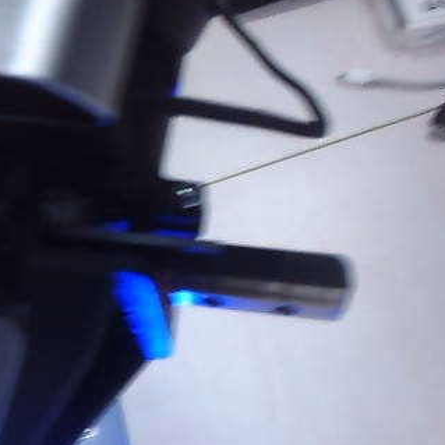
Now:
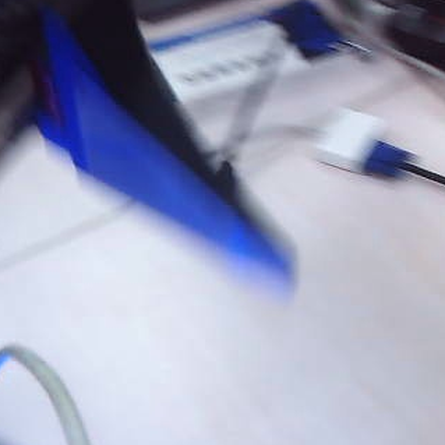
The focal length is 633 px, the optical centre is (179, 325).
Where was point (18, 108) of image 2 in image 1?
moved
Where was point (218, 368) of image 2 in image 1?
[424, 316]
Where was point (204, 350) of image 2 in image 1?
[410, 295]
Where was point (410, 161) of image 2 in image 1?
out of view
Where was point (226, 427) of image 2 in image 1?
[426, 378]
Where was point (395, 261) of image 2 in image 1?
out of view
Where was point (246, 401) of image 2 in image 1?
out of view
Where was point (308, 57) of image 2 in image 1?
out of view
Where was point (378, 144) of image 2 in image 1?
out of view
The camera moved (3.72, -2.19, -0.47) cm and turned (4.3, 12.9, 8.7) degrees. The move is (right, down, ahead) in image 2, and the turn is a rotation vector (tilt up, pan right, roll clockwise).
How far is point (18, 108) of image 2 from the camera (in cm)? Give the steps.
Match in image 1: it moved, so can't triangulate
Estimated depth ≈ 14.5 cm
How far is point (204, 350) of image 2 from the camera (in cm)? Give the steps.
Match in image 1: (410, 295)
Lens distortion: small
Corrected for the turn = (410, 295) rotated by (-4.3, -12.9, -8.7) degrees = (255, 321)
Disparity in x = 255 - 204 = 51 px
Pixels from centre = 255 - 179 = 76 px
Depth = (focal length * move right - pixels from centre * move ahead) / disparity = (633 * 3.72 - 76 * (-0.47)) / 51 = (2354.76 - (-35.72)) / 51 = 2390.48 / 51 = 46.9 cm
